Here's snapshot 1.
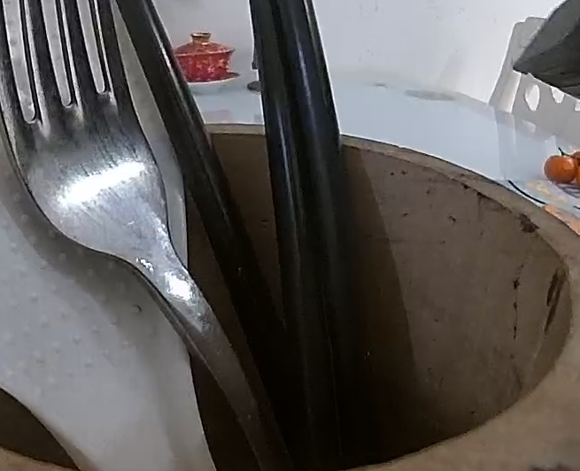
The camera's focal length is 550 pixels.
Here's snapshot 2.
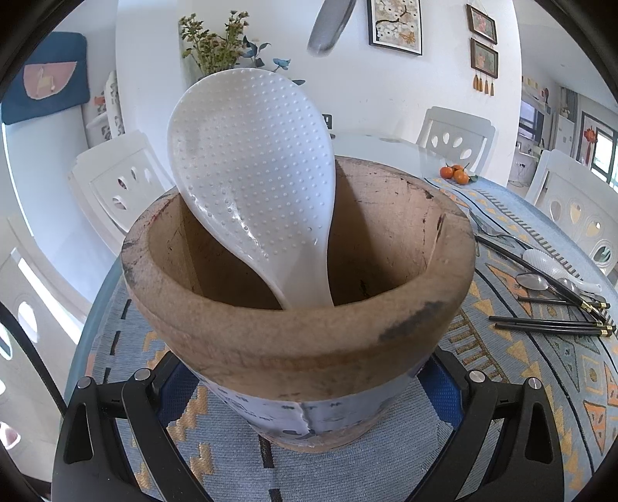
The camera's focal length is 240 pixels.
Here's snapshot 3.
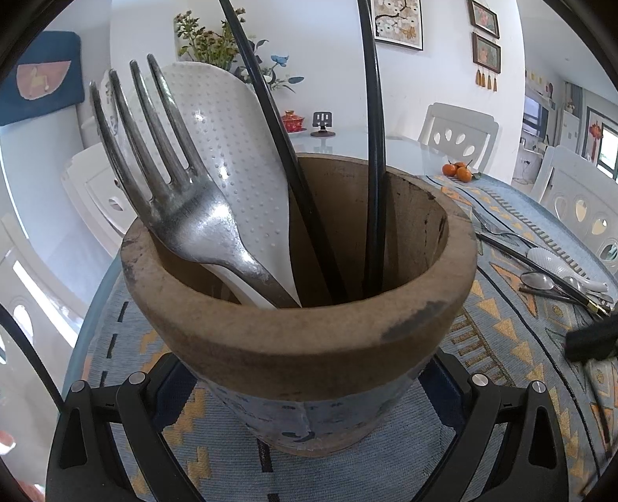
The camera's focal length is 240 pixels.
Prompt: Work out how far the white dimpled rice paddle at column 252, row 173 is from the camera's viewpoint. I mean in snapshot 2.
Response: 8 cm

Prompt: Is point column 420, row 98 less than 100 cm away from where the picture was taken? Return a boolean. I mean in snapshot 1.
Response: true

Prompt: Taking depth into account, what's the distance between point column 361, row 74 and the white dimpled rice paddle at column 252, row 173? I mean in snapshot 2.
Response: 100 cm

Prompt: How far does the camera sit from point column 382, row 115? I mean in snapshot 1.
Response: 72 cm

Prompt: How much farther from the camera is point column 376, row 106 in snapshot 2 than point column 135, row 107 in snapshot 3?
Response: 79 cm

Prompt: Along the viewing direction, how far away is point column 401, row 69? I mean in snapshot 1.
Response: 104 cm

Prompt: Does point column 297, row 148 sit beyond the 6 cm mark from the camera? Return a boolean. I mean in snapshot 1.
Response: true

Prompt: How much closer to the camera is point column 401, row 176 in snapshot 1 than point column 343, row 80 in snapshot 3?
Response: 68 cm

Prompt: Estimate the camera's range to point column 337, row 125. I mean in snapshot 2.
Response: 87 cm

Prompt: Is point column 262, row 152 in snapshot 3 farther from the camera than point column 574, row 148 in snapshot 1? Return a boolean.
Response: false

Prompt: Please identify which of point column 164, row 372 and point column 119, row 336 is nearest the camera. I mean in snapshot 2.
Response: point column 164, row 372

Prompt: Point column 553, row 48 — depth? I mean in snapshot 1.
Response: 11 cm

